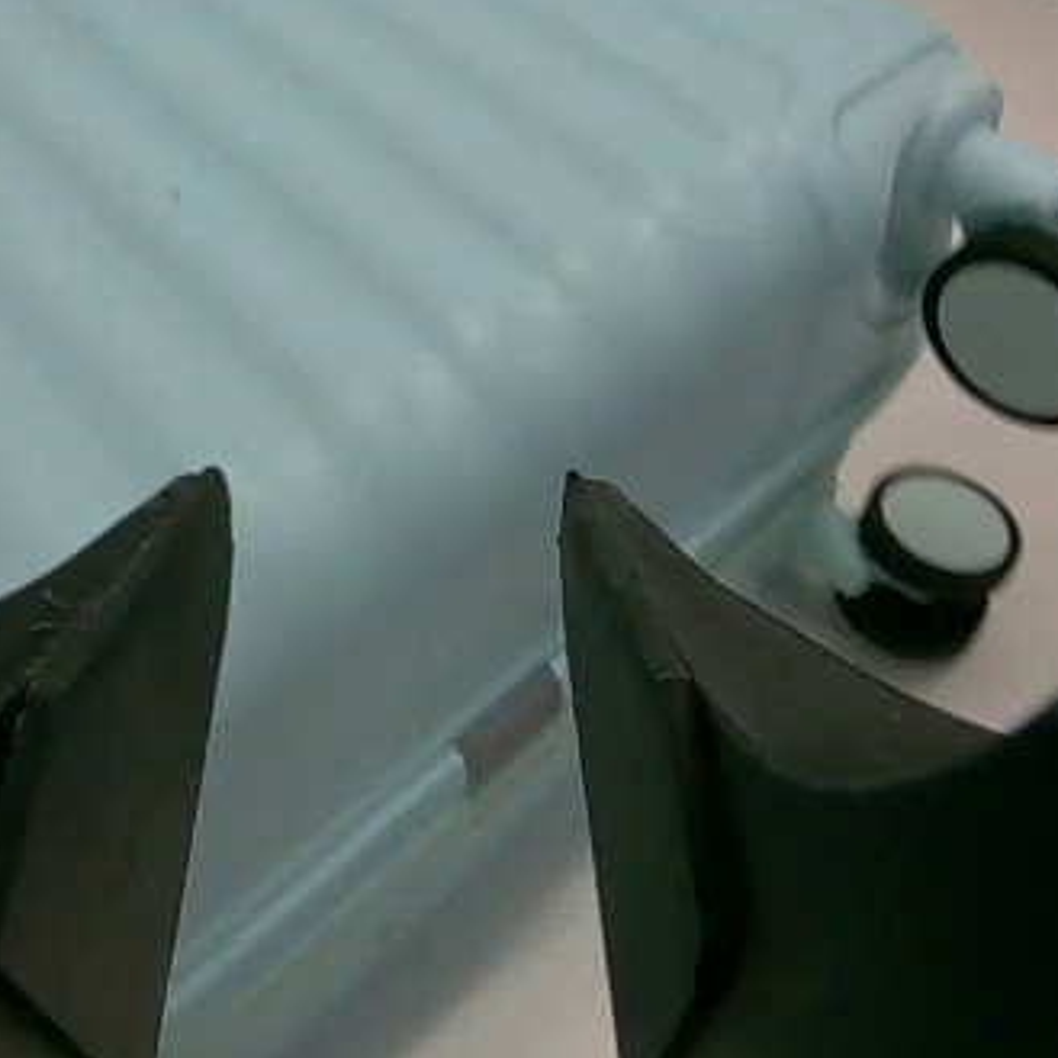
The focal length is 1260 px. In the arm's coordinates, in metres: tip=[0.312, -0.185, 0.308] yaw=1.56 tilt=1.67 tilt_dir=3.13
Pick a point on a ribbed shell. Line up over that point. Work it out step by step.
Ribbed shell: at (56, 155)
Going straight down, the gripper lands at: (434, 764)
Gap right in the image ~ -0.089 m
Gap up in the image ~ 0.151 m
Image right, in the arm's axes = (cos(yaw), sin(yaw)) = (cos(1.56), sin(1.56)) = (0.011, 1.000)
Image up, in the arm's axes = (-sin(yaw), cos(yaw)) = (-1.000, 0.011)
Move = gap right * image right + gap up * image up = -0.089 * (0.011, 1.000) + 0.151 * (-1.000, 0.011) = (-0.152, -0.087) m
New position = tip + move = (0.312, -0.185) + (-0.152, -0.087) = (0.160, -0.272) m
Distance to move = sqrt((-0.152)**2 + (-0.087)**2) = 0.175 m
Already lined up (within 0.02 m)? 0.175 >= 0.02, so no
